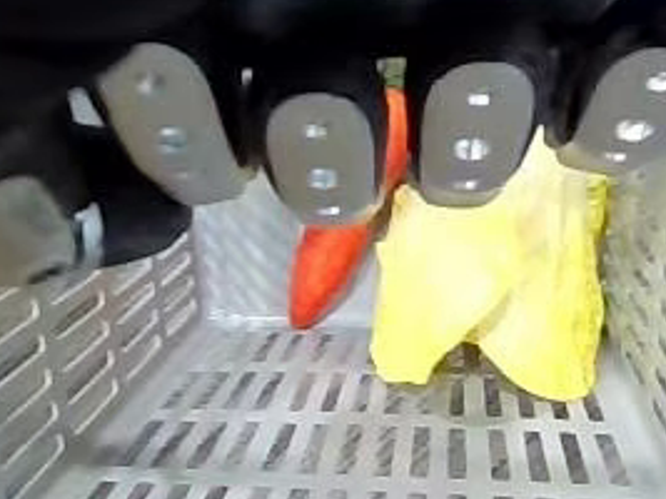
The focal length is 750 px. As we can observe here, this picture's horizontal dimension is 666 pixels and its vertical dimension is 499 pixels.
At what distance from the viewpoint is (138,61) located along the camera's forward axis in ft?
0.261

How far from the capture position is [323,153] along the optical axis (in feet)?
0.294

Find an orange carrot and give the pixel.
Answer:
[333, 268]

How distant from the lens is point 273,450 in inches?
12.71

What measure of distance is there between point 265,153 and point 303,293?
314 millimetres

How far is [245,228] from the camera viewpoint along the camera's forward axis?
0.399 metres

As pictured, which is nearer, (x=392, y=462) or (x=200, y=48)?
(x=200, y=48)

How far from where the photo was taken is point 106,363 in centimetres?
32.4

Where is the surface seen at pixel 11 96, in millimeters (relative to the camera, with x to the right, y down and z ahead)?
(-27, -13, 63)

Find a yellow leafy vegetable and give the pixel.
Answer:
[497,278]

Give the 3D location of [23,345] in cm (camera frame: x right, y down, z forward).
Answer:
(-11.3, 3.5, 27.5)

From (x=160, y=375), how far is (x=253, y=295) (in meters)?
0.072

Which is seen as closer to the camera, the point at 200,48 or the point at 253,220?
the point at 200,48

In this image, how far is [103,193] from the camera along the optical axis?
0.097 m

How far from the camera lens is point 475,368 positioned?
37.8 centimetres

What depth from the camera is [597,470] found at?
29.1 centimetres

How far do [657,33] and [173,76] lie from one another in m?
0.051

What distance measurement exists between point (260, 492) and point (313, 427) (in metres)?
0.041
